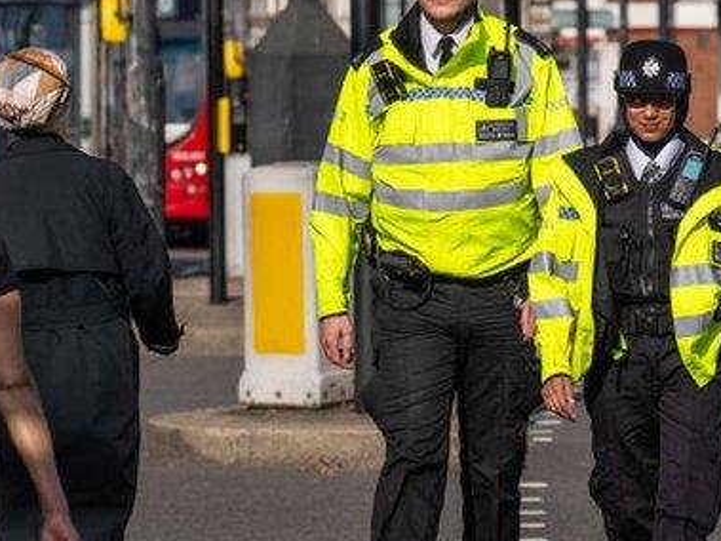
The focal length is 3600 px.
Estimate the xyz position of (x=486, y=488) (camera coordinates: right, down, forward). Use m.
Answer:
(0.33, 0.58, 9.53)

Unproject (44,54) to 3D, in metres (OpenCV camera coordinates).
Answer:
(-0.77, -0.53, 8.85)

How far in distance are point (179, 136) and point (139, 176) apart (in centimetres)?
1306

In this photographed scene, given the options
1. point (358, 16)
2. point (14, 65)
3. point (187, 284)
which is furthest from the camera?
point (187, 284)

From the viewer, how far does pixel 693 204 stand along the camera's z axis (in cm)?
914

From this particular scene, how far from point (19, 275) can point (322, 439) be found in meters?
6.05

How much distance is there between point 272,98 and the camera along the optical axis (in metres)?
17.0

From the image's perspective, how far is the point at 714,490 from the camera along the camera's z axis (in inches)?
360

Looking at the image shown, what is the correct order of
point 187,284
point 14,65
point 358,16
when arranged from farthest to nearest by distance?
1. point 187,284
2. point 358,16
3. point 14,65

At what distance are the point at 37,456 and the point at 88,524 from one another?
1761 millimetres

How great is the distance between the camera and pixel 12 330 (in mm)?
7089

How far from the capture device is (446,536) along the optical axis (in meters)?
12.8

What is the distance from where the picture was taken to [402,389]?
9.38 m

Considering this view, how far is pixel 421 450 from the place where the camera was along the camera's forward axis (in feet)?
30.5

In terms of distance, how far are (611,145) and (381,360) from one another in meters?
0.83

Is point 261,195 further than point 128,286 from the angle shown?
Yes

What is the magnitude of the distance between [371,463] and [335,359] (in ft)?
17.5

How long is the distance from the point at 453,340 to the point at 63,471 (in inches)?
45.9

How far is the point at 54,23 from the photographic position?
25.9 meters

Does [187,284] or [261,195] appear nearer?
[261,195]

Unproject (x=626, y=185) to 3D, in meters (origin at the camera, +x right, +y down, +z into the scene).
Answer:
(0.68, -0.22, 9.20)

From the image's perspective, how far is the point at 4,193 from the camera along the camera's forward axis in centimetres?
876

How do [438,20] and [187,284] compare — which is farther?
[187,284]
